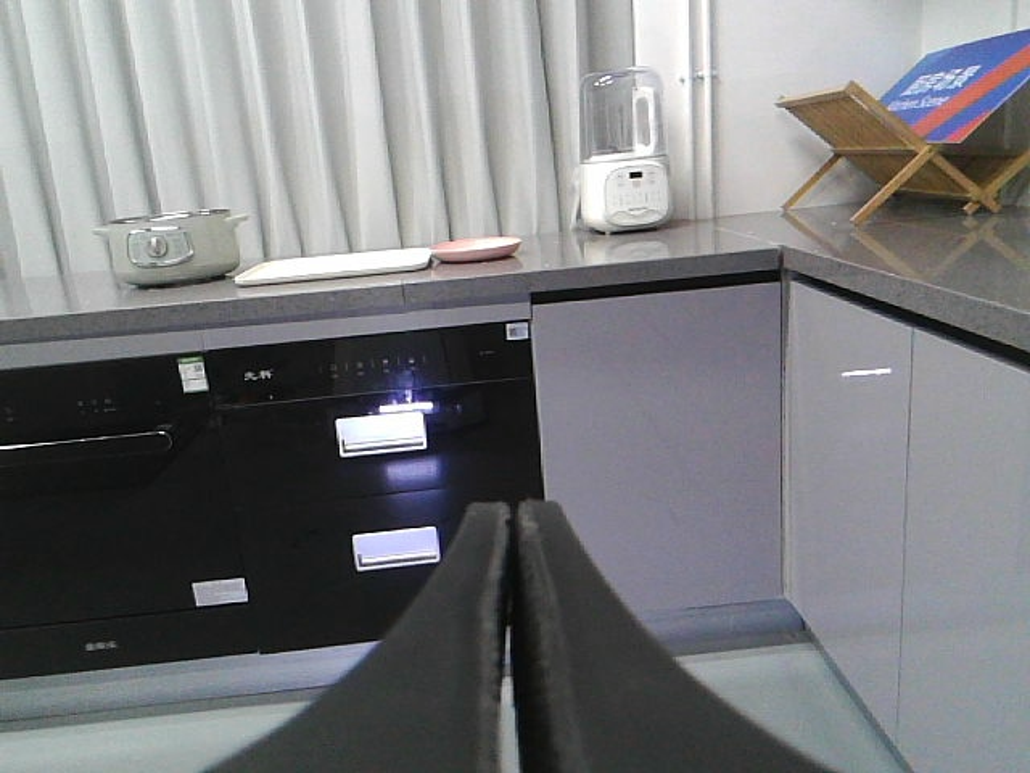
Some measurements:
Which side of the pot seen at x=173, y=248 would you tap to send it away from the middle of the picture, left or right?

right

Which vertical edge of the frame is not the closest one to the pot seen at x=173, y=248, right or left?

right

